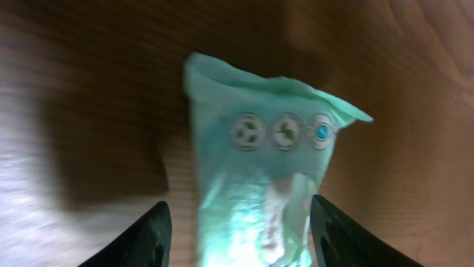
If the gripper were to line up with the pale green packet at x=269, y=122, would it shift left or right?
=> Right.
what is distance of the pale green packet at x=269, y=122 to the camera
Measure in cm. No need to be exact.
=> 11 cm.
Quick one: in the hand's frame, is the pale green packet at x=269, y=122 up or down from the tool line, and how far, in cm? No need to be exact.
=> Up: 3 cm.
